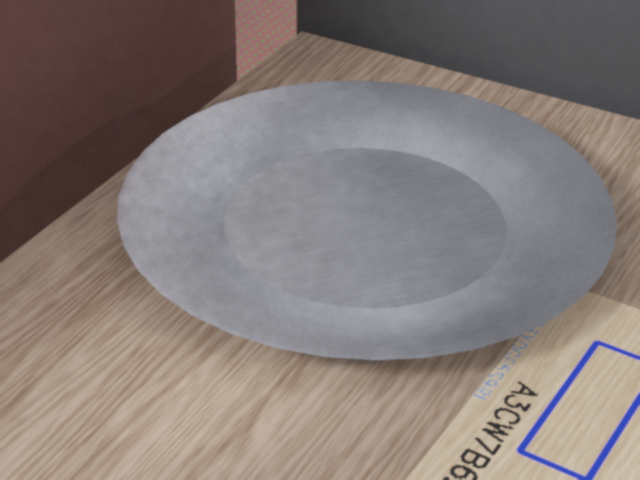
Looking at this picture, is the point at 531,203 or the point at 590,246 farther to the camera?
the point at 531,203

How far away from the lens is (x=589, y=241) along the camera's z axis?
631 millimetres

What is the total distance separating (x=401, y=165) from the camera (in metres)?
0.709

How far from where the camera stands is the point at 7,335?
1.936 ft

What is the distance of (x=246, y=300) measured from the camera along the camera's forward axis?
1.954 ft

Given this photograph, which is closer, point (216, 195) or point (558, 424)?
point (558, 424)

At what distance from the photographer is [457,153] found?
2.346ft

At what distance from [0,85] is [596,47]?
1.162 ft

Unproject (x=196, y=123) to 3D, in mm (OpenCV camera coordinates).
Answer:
(-70, -66, 718)

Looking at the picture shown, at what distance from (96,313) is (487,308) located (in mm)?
186

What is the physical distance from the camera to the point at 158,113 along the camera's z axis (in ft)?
2.760

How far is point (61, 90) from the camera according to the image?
74.0cm

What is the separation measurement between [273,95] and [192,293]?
0.192 m

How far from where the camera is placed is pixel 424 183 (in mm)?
694

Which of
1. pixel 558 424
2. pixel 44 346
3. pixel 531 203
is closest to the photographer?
pixel 558 424

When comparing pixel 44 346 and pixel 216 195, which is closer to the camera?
pixel 44 346

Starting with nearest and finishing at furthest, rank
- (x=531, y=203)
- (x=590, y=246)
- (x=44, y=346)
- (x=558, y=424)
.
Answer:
1. (x=558, y=424)
2. (x=44, y=346)
3. (x=590, y=246)
4. (x=531, y=203)

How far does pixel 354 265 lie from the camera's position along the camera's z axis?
2.072ft

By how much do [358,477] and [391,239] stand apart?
165mm

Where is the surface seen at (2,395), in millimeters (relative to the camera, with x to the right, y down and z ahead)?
(-140, 69, 556)

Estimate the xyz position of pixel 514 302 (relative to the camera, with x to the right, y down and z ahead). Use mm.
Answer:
(92, 29, 594)

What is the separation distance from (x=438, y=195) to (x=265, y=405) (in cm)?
18.6

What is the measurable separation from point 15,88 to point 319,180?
17.7 centimetres
